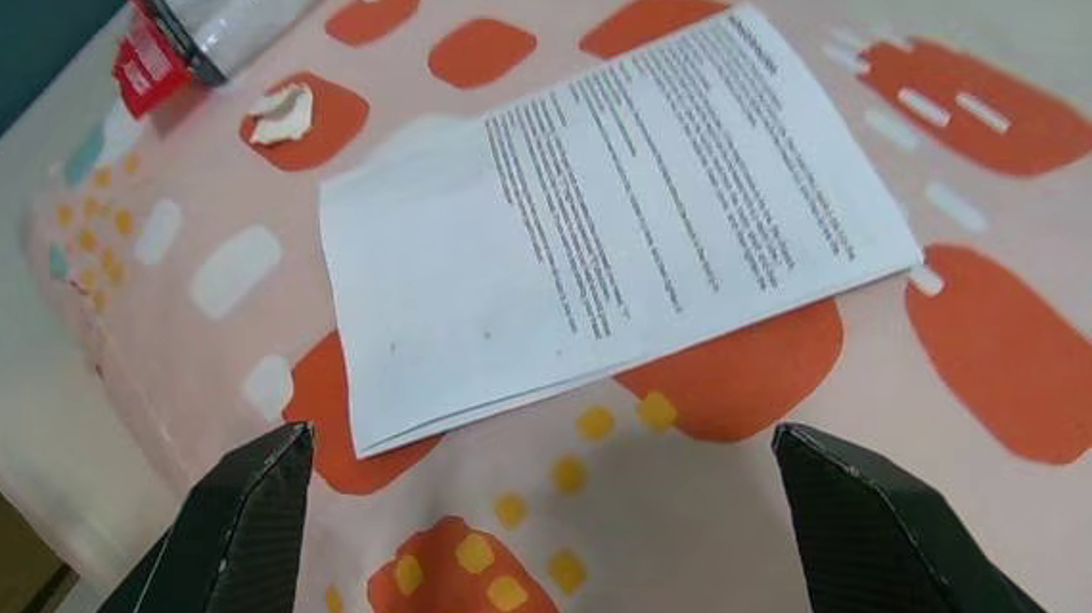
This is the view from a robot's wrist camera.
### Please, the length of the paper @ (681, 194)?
16.9 centimetres.

